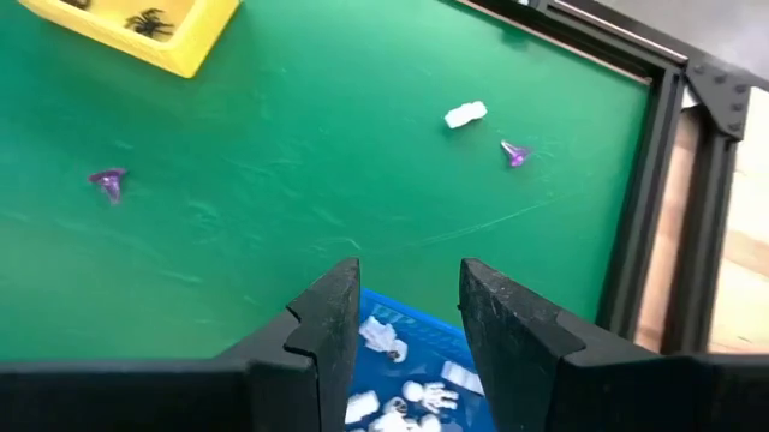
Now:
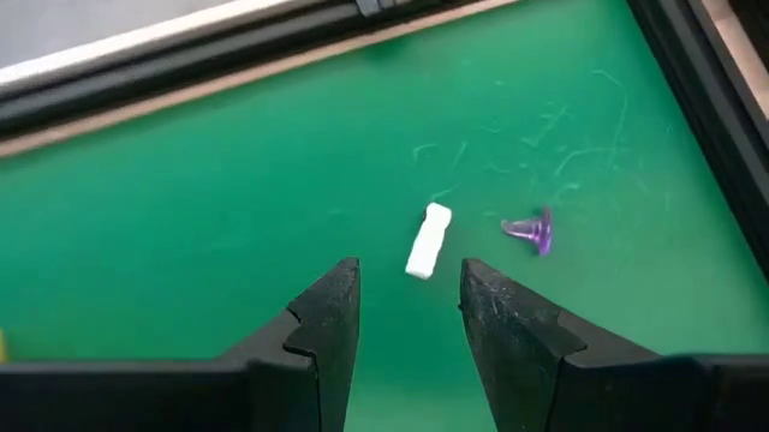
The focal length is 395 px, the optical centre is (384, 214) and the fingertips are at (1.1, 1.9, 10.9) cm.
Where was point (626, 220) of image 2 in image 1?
[563, 188]
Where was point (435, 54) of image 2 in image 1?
[535, 53]
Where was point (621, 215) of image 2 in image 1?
[563, 184]
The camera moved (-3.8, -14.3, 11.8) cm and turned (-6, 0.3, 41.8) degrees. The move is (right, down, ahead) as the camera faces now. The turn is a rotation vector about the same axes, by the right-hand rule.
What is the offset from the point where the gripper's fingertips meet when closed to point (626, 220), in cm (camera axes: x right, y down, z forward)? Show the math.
In image 1: (563, 188)
Lens distortion: small
With the camera's turn undone = (563, 188) rotated by (6, -0.3, -41.8) degrees = (487, 34)
Parallax in y = 34 − 220 = -186 px
Pixels from centre = 34 − 214 = -180 px
Depth = (focal length × move down − pixels from centre × move ahead) / parallax = (395 × (-14.3) − (-180) × 11.8) / (-186) = (-5648.5 − (-2124)) / (-186) = -3524.5 / (-186) = 18.9 cm
Right of the camera ≈ 11.7 cm
Down from the camera ≈ 0.3 cm
Offset = (right, down, depth) − fingertips = (11.7, 0.3, 18.9) − (1.1, 1.9, 10.9) = (10.6, -1.6, 8.0) cm
Between the fingers? no
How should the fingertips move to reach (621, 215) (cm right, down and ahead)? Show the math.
In image 1: (563, 184)
Lens distortion: small
With the camera's turn undone = (563, 184) rotated by (6, -0.3, -41.8) degrees = (484, 31)
Parallax in y = 31 − 215 = -184 px
Pixels from centre = 31 − 214 = -183 px
Depth = (focal length × move down − pixels from centre × move ahead) / parallax = (395 × (-14.3) − (-183) × 11.8) / (-184) = (-5648.5 − (-2159.4)) / (-184) = -3489.1 / (-184) = 19.0 cm
Right of the camera ≈ 11.6 cm
Down from the camera ≈ 0.1 cm
Offset = (right, down, depth) − fingertips = (11.6, 0.1, 19.0) − (1.1, 1.9, 10.9) = (10.5, -1.8, 8.1) cm
Between the fingers? no
